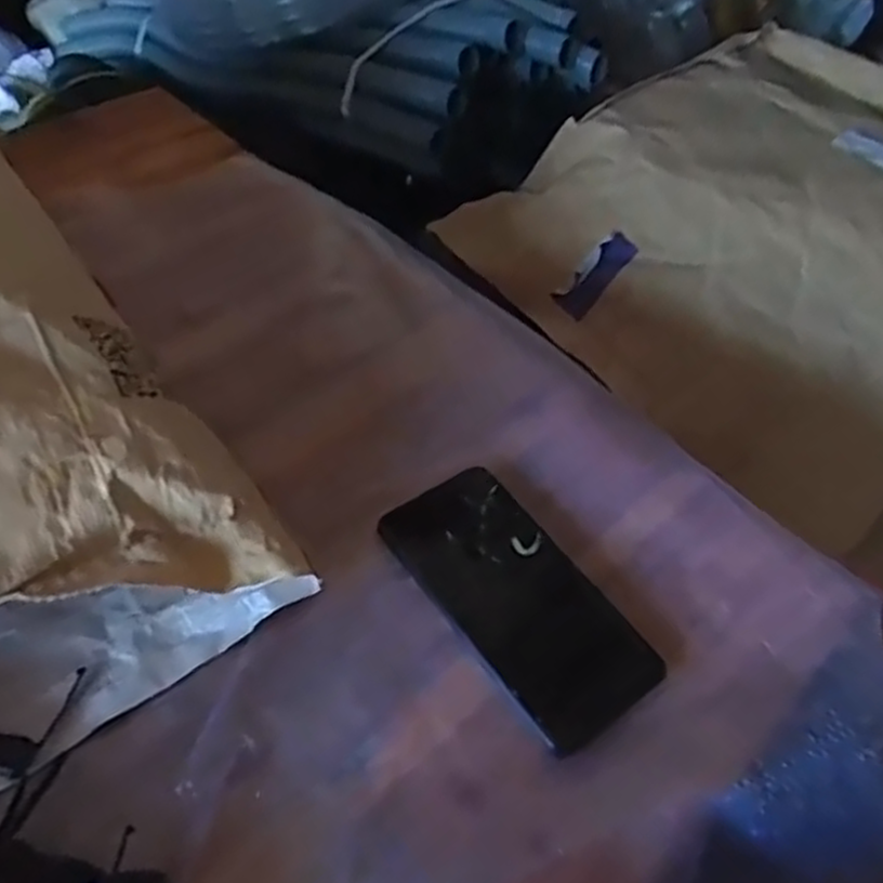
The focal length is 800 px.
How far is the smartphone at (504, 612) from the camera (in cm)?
42.7
